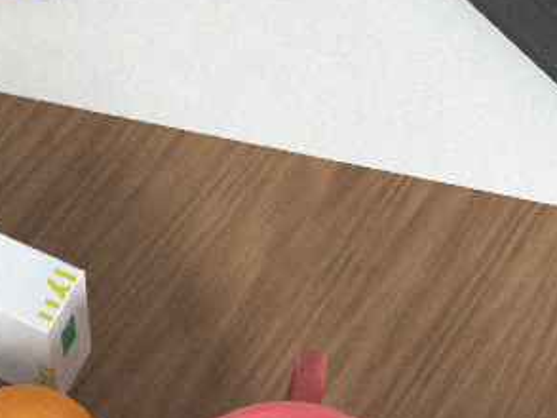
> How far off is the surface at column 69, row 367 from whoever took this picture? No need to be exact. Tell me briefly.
50 cm.
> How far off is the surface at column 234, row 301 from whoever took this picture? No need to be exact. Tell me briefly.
55 cm.
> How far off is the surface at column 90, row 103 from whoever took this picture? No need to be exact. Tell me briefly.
58 cm.
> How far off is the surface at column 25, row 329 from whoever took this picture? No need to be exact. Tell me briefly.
46 cm.
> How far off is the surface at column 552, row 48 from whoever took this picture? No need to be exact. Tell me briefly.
61 cm.
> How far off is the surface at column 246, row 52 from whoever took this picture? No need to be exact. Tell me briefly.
61 cm.
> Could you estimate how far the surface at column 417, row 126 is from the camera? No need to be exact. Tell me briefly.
Maybe 60 cm.
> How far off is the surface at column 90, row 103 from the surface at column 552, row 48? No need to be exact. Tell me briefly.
approx 22 cm
